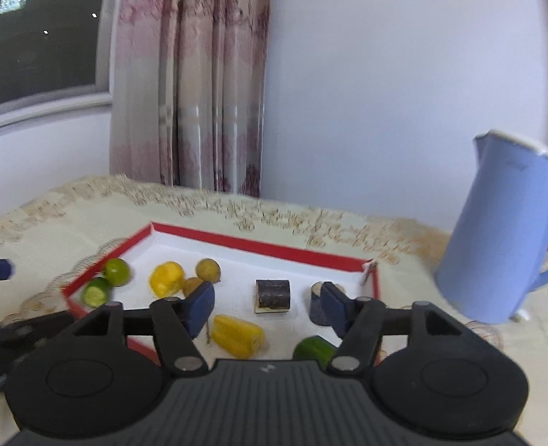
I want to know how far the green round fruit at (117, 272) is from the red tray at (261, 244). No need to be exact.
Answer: 18 cm
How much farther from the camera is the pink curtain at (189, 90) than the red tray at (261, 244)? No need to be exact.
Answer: 45 cm
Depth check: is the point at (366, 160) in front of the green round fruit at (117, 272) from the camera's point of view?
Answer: no
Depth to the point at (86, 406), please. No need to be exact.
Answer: 3 cm
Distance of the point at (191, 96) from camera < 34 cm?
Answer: no
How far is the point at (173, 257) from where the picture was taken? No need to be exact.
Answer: 35 cm
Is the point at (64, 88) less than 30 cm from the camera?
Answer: no
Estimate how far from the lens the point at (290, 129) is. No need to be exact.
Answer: 116 cm
